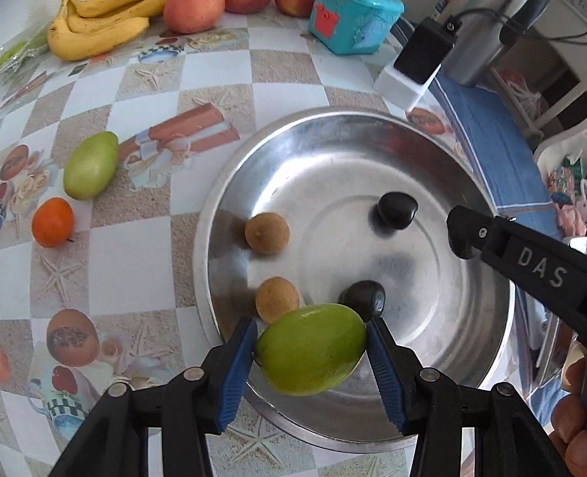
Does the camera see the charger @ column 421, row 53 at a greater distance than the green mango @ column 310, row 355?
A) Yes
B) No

A

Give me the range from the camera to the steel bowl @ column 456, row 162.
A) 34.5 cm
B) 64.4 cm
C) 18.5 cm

C

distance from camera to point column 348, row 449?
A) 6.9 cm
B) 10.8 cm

B

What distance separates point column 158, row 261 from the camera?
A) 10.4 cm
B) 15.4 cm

B

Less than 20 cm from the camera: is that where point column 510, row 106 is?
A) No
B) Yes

A

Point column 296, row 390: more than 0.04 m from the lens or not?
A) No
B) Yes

B

